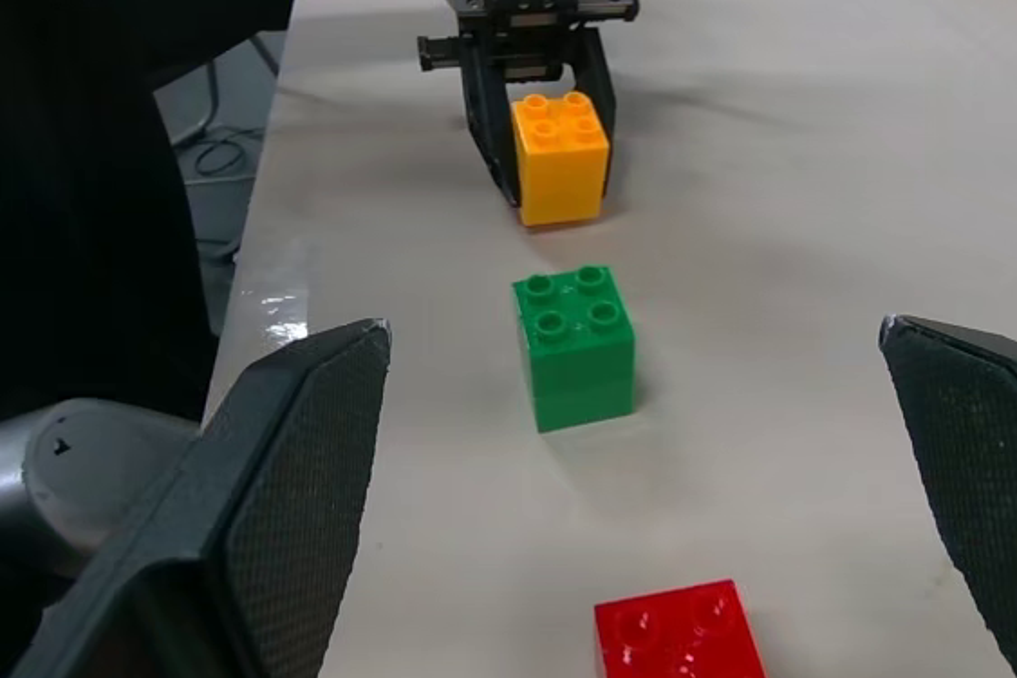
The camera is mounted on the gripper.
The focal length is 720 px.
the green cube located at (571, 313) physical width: 3 centimeters
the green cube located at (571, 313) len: 5 centimeters
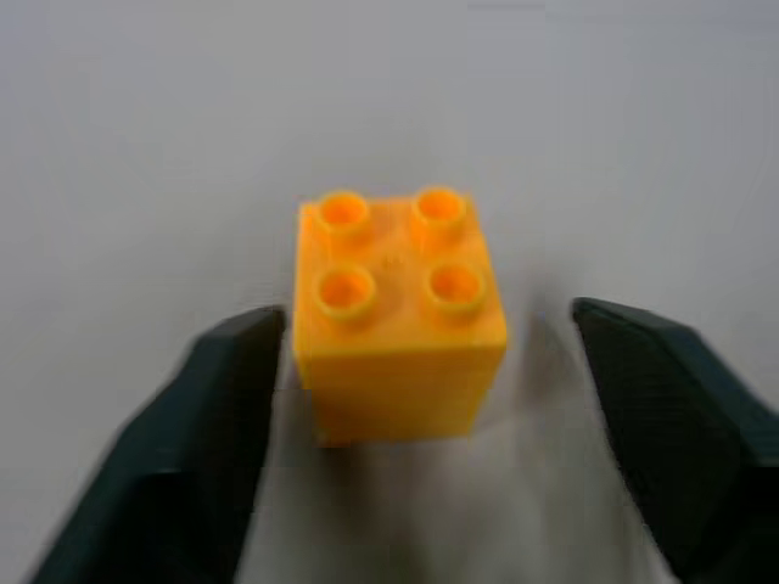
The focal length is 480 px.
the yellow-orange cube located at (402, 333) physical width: 3 centimeters
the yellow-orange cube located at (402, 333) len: 5 centimeters
